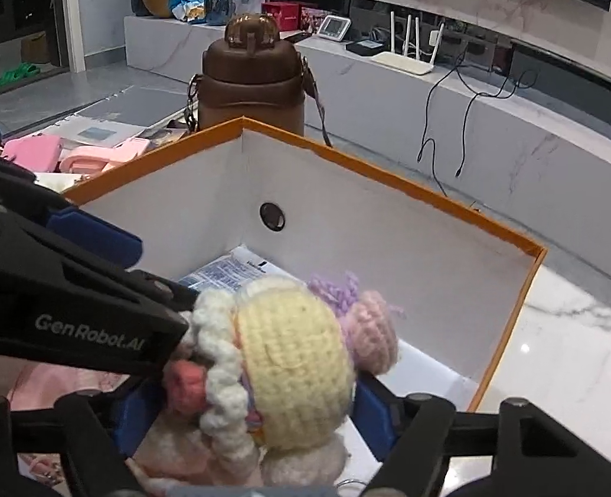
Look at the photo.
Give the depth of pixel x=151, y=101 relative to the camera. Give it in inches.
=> I'd estimate 23.4 in.
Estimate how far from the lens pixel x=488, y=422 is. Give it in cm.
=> About 8.6 cm.
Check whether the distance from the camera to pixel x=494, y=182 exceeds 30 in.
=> Yes
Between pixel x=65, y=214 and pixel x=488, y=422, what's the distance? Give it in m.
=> Best guess: 0.173 m.
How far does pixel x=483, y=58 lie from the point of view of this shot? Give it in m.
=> Somewhere near 1.277 m.
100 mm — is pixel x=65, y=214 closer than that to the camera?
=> No
